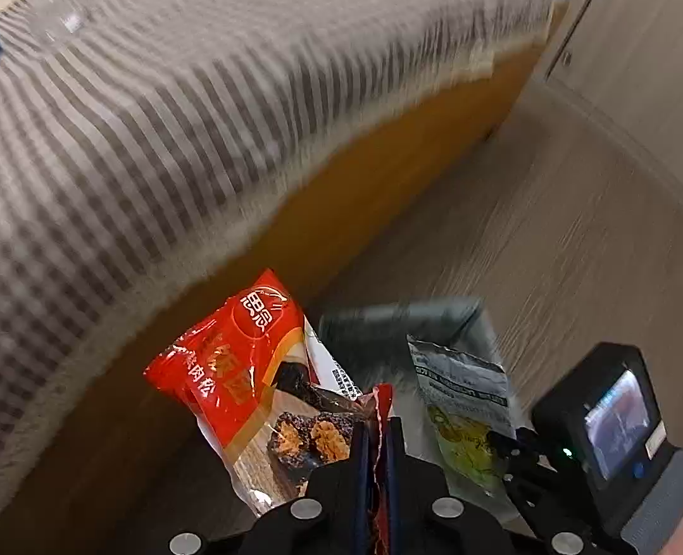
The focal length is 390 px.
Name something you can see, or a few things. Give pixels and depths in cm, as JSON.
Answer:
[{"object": "red snack wrapper", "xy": [247, 373], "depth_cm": 13.3}, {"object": "wooden floor", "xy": [601, 266], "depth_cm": 75.1}, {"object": "grey glove", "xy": [658, 506], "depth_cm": 12.5}, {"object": "bin", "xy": [399, 323], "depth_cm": 44.7}]

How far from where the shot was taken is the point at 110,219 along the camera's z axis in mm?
174

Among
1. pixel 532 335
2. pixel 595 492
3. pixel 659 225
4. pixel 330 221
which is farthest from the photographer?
pixel 659 225

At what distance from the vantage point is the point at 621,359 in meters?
0.167

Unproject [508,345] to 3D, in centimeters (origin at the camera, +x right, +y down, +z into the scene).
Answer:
(29.1, 11.3, 63.0)

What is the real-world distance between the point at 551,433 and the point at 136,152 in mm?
249

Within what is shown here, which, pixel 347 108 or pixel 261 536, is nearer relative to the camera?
pixel 261 536

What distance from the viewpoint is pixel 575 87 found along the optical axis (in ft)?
3.382

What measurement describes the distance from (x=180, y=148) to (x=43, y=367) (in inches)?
5.53

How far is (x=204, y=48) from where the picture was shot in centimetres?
21.0

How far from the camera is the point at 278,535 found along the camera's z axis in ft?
0.197

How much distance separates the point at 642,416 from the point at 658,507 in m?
0.053

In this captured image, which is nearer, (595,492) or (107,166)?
(595,492)

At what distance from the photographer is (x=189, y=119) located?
0.193 meters

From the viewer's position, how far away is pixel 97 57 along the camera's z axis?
20.7cm

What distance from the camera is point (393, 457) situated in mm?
89

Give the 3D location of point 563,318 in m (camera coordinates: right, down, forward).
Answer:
(0.429, 0.067, 0.670)

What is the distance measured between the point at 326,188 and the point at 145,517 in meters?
0.506
